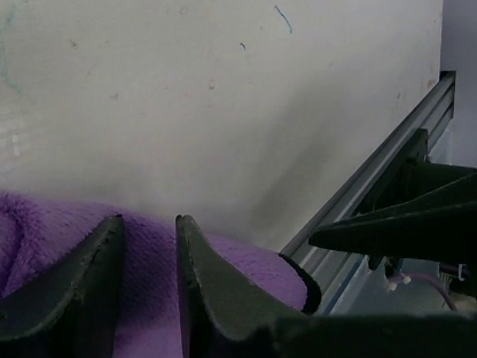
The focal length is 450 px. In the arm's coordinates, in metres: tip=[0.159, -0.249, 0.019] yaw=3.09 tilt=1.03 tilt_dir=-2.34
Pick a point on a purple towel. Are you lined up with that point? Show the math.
Purple towel: at (14, 236)
Spot straight below the gripper: (141, 219)
Error right in the picture ≈ -0.045 m
Error up in the picture ≈ 0.006 m, after correcting for the viewing angle (in raw pixels, the point is below the landing spot)
Picture right, in the arm's axes = (cos(yaw), sin(yaw)) = (cos(3.09), sin(3.09)) = (-0.999, 0.052)
Picture up, in the arm's axes = (-sin(yaw), cos(yaw)) = (-0.052, -0.999)
Move = error right × picture right + error up × picture up = -0.045 × (-0.999, 0.052) + 0.006 × (-0.052, -0.999) = (0.045, -0.008) m
Target = tip + move = (0.159, -0.249) + (0.045, -0.008) = (0.204, -0.257) m
Distance to move = √(0.045² + (-0.008)²) = 0.046 m
Lined up (within 0.02 m)? 0.046 ≥ 0.02, so no
